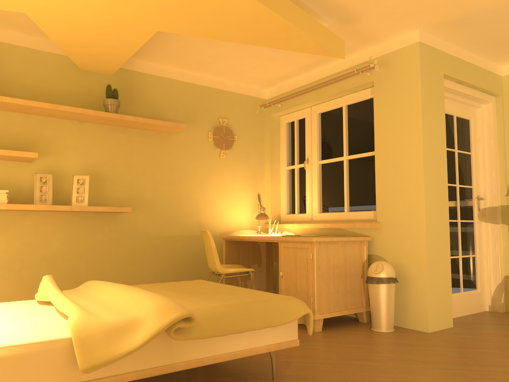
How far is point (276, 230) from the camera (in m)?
4.65
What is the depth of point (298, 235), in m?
3.99
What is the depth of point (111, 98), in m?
3.82
